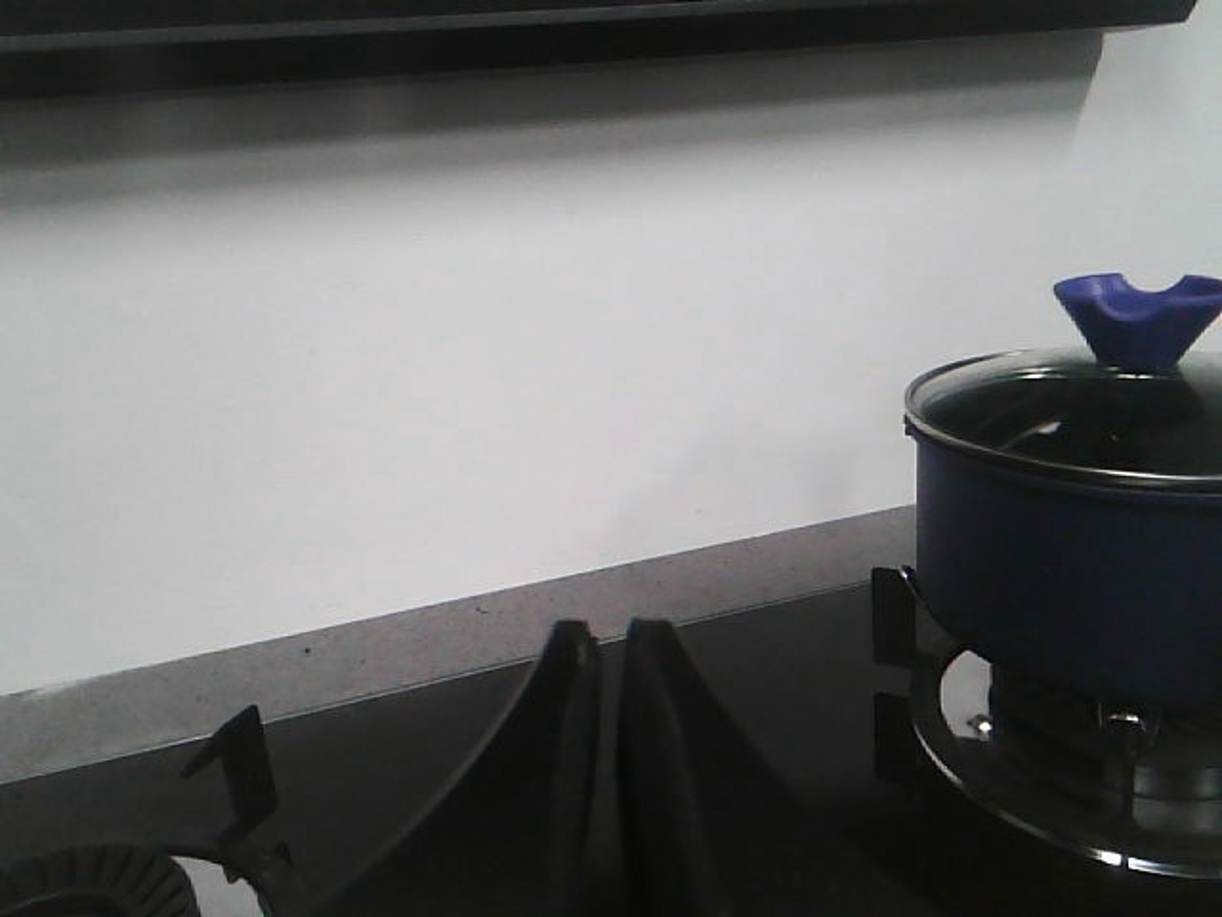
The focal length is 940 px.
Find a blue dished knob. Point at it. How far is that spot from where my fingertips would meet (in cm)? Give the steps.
Where the fingertips would meet: at (609, 688), depth ~ 11.6 cm
Blue dished knob: at (1138, 329), depth ~ 34.6 cm
Forward = object depth - fingertip depth = 34.6 - 11.6 = 23.0 cm
Right of the fingertips ~ 19.2 cm
Down from the fingertips ~ -6.6 cm
Distance = sqrt(forward**2 + right**2 + down**2) = sqrt(23.0**2 + 19.2**2 + (-6.6)**2) = 30.7 cm
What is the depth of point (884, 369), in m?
0.638
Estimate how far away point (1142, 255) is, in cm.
67.4
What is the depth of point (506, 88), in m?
0.523
